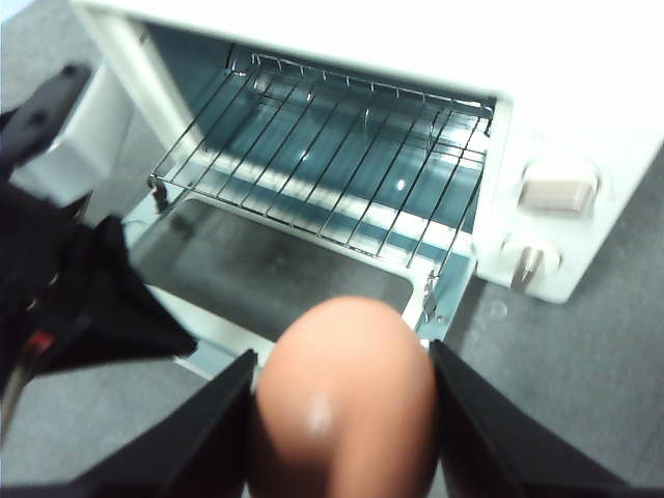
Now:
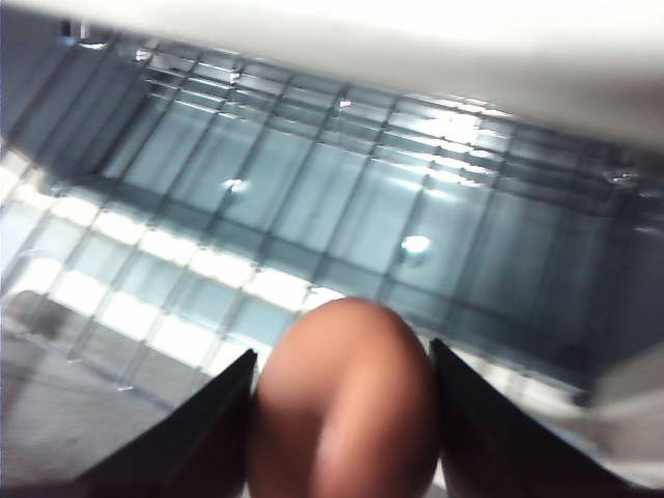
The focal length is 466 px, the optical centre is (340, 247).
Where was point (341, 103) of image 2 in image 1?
[366, 116]
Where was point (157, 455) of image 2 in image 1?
on the gripper
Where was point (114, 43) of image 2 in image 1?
[247, 75]
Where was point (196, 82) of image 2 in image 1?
[284, 100]
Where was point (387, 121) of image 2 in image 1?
[390, 126]
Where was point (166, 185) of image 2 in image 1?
[266, 152]
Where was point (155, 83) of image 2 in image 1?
[261, 99]
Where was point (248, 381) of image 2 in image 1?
on the gripper
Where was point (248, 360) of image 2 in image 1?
on the gripper
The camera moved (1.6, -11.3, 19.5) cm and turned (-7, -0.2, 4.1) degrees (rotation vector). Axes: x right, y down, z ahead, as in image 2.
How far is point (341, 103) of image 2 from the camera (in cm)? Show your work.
In image 1: (366, 116)
Lens distortion: small
Corrected for the turn = (366, 116) rotated by (7, 0.2, -4.1) degrees = (357, 50)
Shift in y = 50 - 103 = -53 px
Pixels from centre = 50 - 247 = -197 px
Depth = (focal length · move down - pixels from centre · move ahead) / shift = (466 · (-11.3) - (-197) · 19.5) / (-53) = (-5265.8 - (-3841.5)) / (-53) = -1424.3 / (-53) = 26.9 cm
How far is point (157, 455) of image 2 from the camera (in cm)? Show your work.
In image 1: it moves with the camera, so can't triangulate
Depth by eye ≈ 7.3 cm
